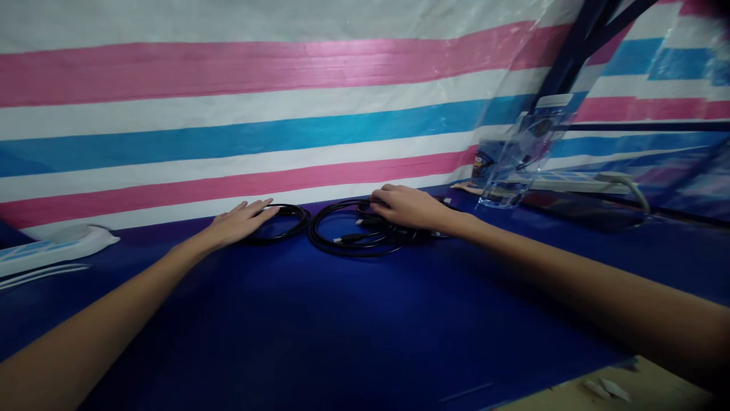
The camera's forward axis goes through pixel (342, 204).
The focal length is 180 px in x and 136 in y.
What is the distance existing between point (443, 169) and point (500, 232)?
1.136ft

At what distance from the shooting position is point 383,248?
265mm

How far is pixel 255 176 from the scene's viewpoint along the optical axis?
0.436 meters

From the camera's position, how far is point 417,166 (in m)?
0.457

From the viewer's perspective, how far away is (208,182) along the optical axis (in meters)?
0.428

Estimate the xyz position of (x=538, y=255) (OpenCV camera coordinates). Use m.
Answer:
(0.176, 0.061, 0.161)

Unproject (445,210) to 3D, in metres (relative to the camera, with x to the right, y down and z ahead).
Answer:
(0.120, 0.010, 0.207)

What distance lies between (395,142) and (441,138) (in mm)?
112

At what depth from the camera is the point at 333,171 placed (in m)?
0.448

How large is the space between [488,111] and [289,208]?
0.543 metres

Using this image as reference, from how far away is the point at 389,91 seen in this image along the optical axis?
0.358m

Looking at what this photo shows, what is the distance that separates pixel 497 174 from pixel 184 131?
61.3 cm

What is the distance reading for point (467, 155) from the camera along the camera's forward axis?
481 mm

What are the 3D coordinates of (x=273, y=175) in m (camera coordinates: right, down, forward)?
(-0.165, -0.091, 0.438)

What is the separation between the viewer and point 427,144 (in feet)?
1.369

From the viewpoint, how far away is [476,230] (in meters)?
0.185
